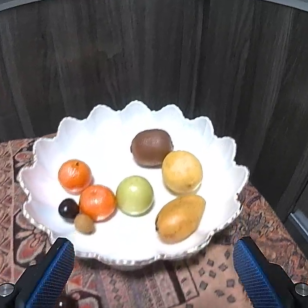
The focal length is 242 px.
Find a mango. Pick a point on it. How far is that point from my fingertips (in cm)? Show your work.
Where the fingertips would meet: pixel (155, 240), depth ≈ 12.9 cm
Mango: pixel (180, 218), depth ≈ 24.7 cm
Forward = object depth - fingertip depth = 24.7 - 12.9 = 11.8 cm
Right of the fingertips ≈ 2.7 cm
Down from the fingertips ≈ 0.9 cm
Distance = sqrt(forward^2 + right^2 + down^2) = sqrt(11.8^2 + 2.7^2 + 0.9^2) = 12.1 cm
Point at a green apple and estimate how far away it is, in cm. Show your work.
Pixel: (134, 195)
Edges: (135, 175), (135, 216)
Size in the image = 216 - 175 = 41 px
Actual size ≈ 5.0 cm
Distance from the camera = focal length * actual size / size in the image = 242 * 5.0 / 41 = 29.5 cm
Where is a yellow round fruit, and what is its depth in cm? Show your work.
Pixel: (182, 172)
Edges: (162, 175), (202, 169)
Size in the image = sqrt((202 - 162)^2 + (175 - 169)^2) = 40 px
Actual size ≈ 5.2 cm
Distance from the camera = focal length * actual size / size in the image = 242 * 5.2 / 40 = 31.5 cm
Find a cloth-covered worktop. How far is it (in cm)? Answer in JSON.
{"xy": [189, 300], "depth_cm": 22.7}
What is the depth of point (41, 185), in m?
0.290
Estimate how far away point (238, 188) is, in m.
0.269
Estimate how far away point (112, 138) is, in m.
0.387
